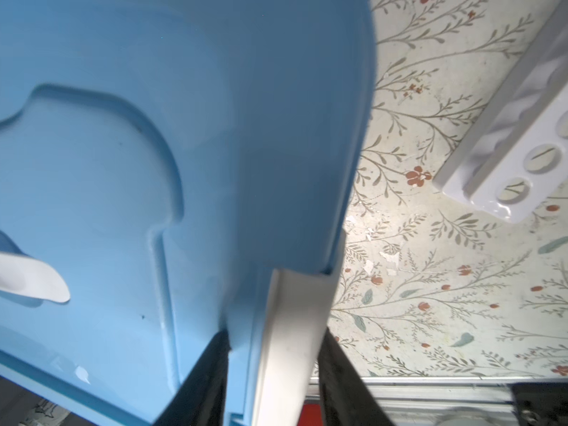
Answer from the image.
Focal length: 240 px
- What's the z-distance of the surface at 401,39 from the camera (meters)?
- Around 0.18 m.
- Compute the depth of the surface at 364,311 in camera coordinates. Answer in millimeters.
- Approximately 297 mm.
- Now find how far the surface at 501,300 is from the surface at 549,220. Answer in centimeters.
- I'd say 9 cm.
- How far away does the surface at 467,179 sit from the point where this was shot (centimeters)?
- Roughly 20 cm from the viewpoint.
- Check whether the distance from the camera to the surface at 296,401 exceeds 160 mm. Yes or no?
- no
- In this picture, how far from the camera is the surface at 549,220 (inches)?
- Roughly 8 in.
